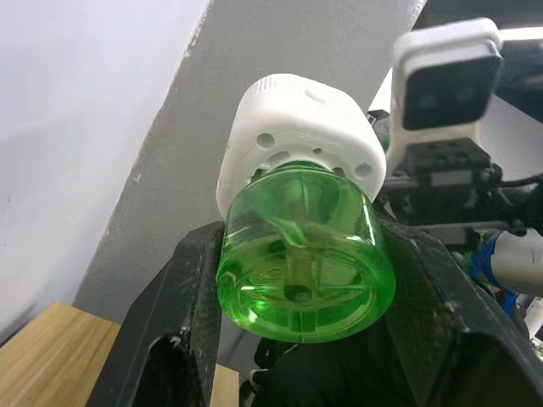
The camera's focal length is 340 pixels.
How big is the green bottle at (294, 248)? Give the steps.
True size ~ 4.6 cm
Opposite edges: (270, 172), (324, 341)
Apparent size = sqrt((324 - 270)**2 + (341 - 172)**2) = 177 px
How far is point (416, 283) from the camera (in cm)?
7.0
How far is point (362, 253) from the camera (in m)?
0.074
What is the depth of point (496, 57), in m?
0.140
